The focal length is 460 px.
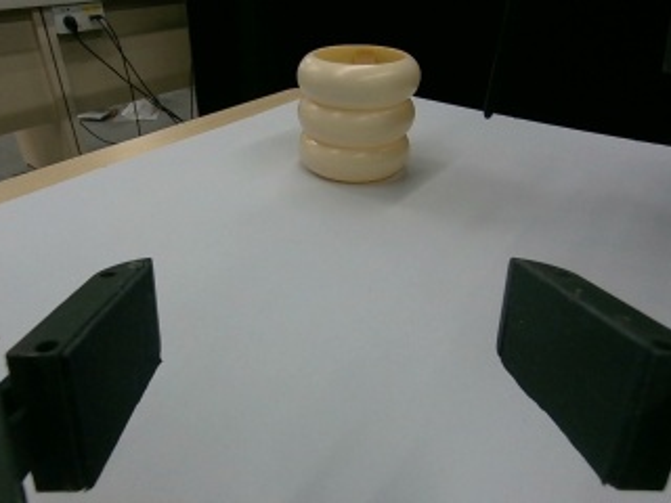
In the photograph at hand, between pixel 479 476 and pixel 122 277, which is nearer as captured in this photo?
pixel 122 277

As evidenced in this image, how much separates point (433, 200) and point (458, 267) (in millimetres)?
95

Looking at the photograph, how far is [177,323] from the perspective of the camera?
25.1cm

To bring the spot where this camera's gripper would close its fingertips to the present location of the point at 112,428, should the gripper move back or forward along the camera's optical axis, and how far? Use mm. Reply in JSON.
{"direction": "back", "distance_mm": 38}

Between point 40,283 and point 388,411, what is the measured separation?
0.223m

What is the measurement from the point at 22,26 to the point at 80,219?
138.9 cm

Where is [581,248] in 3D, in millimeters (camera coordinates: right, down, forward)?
(178, -2, 346)

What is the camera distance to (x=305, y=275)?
0.297 metres

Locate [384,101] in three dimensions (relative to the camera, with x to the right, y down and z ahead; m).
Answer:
(0.038, -0.119, 0.367)

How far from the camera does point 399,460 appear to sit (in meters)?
0.195

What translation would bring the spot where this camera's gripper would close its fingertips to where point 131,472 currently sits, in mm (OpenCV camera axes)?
(-82, 83, 64)

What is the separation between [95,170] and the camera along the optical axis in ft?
1.331

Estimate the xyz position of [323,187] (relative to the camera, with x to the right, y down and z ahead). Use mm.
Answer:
(-11, -56, 404)

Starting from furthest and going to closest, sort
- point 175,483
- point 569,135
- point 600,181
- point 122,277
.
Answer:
point 569,135, point 600,181, point 175,483, point 122,277

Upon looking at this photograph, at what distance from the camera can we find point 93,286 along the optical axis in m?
0.082

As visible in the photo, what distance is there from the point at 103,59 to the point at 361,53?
141.6cm

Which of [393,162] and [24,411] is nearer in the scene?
[24,411]

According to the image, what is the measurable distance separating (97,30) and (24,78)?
0.282 m

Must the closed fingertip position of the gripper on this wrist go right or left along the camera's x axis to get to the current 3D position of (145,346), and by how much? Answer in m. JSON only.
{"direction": "left", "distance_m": 0.038}

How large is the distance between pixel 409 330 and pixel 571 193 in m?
0.246

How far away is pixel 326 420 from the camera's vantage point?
0.684 feet

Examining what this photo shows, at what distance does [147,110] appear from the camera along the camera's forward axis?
1.723 meters

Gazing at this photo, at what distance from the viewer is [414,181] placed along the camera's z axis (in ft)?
1.390

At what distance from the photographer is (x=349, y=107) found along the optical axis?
36.7 cm

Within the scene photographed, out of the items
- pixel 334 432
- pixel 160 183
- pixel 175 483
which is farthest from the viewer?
pixel 160 183

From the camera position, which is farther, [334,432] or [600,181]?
[600,181]

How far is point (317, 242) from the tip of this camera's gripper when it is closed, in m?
0.218
